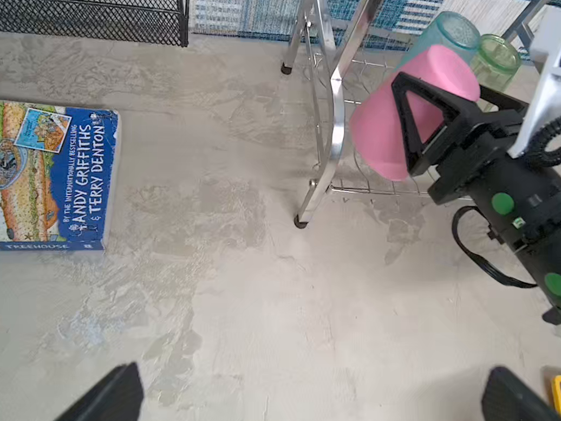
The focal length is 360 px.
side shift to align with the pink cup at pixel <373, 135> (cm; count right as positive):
+6
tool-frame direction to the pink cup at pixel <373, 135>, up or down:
down
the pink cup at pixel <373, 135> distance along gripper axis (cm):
26
